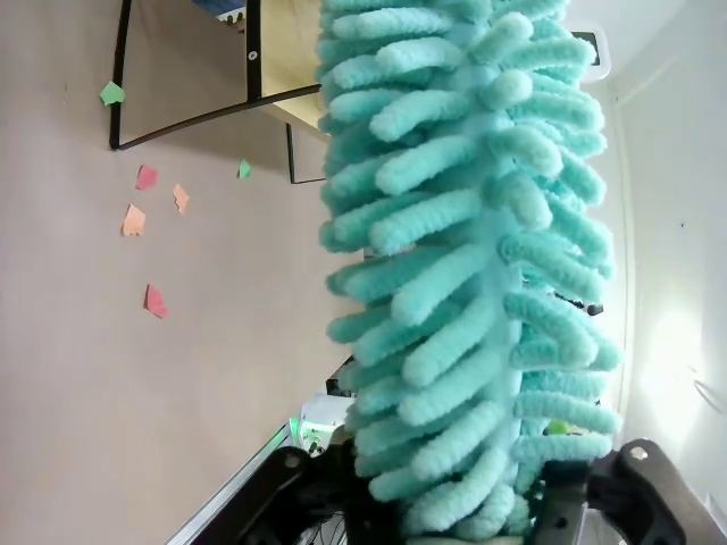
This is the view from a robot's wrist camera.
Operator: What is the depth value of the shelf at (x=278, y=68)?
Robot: approx. 29.1 cm
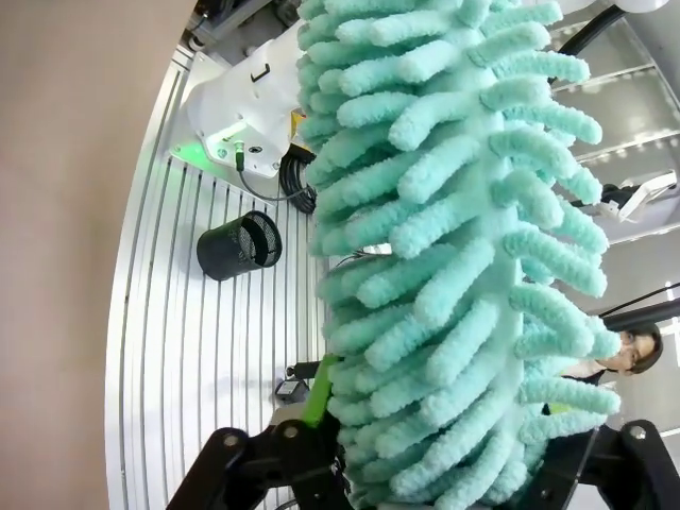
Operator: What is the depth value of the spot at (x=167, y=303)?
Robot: approx. 49.7 cm
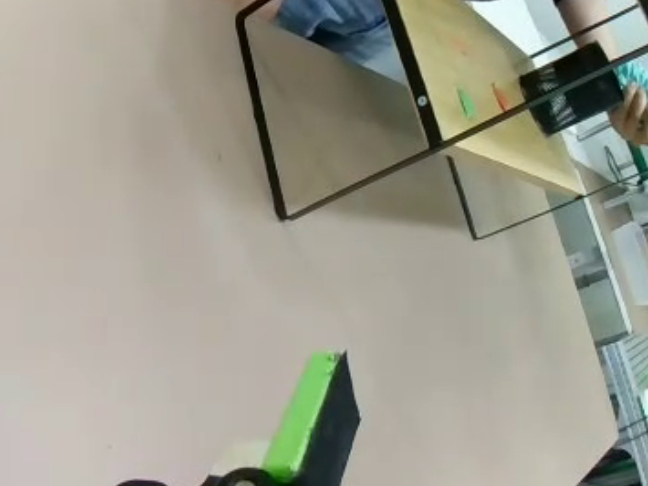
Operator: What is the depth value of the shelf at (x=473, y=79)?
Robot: approx. 58.9 cm
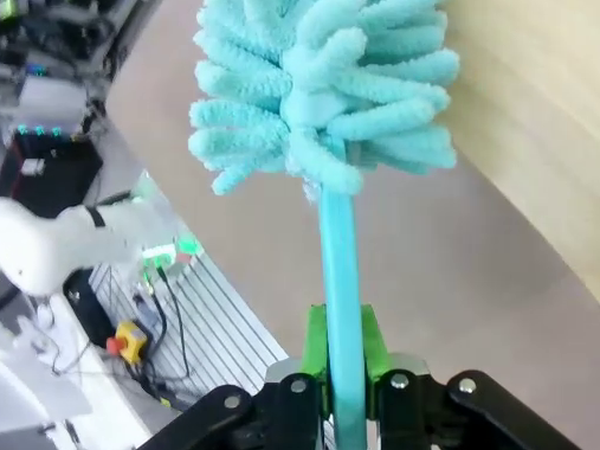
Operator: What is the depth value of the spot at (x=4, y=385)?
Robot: approx. 74.6 cm
